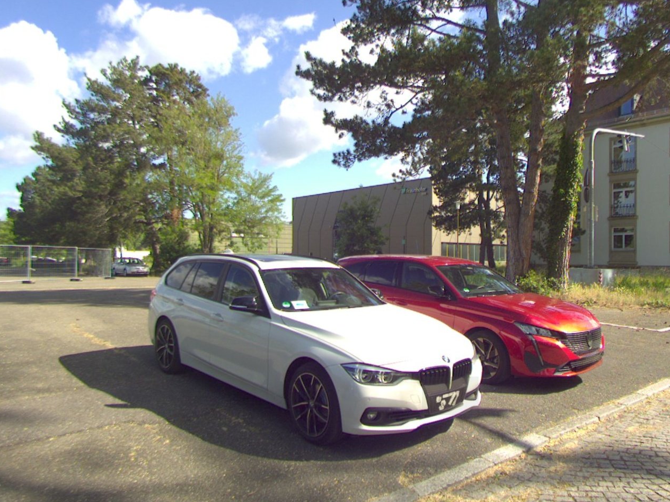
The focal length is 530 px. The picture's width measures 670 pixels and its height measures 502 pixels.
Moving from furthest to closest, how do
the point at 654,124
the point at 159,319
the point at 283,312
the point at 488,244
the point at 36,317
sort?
the point at 488,244 > the point at 654,124 > the point at 36,317 > the point at 159,319 > the point at 283,312

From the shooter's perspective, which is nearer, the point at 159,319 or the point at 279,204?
the point at 159,319

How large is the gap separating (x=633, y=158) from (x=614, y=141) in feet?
7.15

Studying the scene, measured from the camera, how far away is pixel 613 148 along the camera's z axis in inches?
1651

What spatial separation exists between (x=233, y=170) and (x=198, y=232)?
5.61 meters

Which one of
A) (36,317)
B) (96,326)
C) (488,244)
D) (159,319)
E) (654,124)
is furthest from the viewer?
(488,244)

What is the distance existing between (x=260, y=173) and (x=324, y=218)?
29.9 meters

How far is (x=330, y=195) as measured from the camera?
71.0 metres

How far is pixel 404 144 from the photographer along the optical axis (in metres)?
13.8

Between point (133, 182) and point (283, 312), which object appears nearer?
point (283, 312)

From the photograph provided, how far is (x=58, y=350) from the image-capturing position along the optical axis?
24.6 feet

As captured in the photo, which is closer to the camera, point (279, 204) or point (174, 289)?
point (174, 289)

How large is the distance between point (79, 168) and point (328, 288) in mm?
47747

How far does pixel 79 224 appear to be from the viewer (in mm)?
47321

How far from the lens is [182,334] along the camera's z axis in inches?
240

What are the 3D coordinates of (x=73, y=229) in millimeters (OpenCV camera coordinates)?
(-19584, -1545, 40254)

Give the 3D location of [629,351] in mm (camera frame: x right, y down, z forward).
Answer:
(4747, 1554, 8295)

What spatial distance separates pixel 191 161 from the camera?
47.2 m

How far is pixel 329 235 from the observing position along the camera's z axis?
71.0m

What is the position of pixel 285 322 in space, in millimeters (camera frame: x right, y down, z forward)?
(-445, 621, 4782)

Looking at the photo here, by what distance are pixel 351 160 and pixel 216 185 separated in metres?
26.6

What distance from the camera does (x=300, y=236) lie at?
76.5 m

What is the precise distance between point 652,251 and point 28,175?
70124 mm
